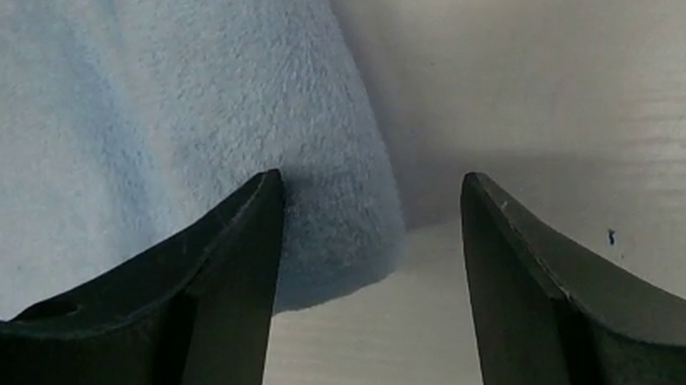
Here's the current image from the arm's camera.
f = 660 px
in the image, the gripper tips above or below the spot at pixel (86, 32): below
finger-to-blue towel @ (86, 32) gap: 9 cm
